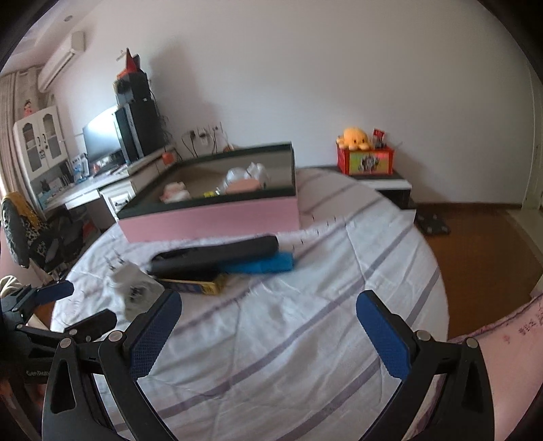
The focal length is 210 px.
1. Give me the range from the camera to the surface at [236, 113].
Approximately 45.5 inches
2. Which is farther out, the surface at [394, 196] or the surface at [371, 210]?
The surface at [394, 196]
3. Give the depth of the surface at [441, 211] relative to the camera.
Approximately 51.2 inches
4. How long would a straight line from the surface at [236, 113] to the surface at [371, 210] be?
Approximately 47.0 inches
